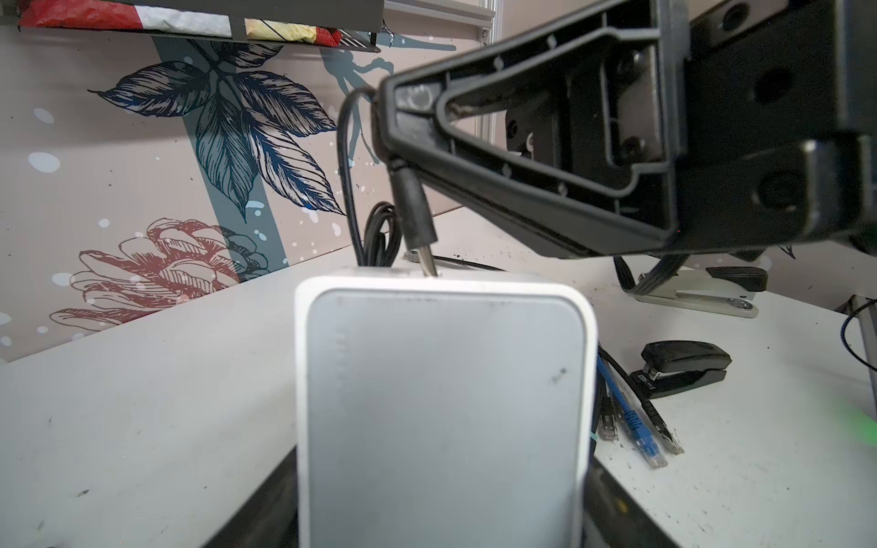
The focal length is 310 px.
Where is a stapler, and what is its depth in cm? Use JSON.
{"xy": [683, 366], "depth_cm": 30.6}
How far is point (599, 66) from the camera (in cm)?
8.6
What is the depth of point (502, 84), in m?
0.080
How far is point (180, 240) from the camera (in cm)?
49.0
